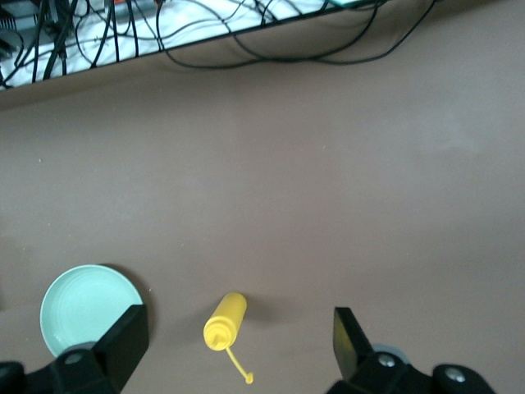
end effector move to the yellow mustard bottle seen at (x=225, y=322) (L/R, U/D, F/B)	0.043 m to the left; 0.148 m down; 0.270 m forward
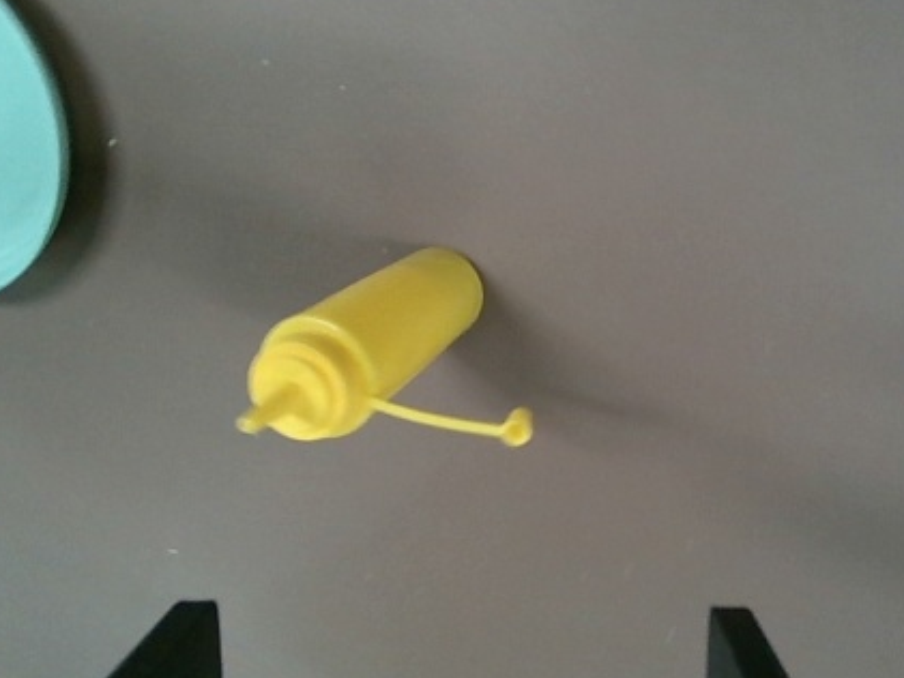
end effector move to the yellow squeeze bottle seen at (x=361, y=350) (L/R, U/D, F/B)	0.048 m to the left; 0.033 m up; 0.144 m forward
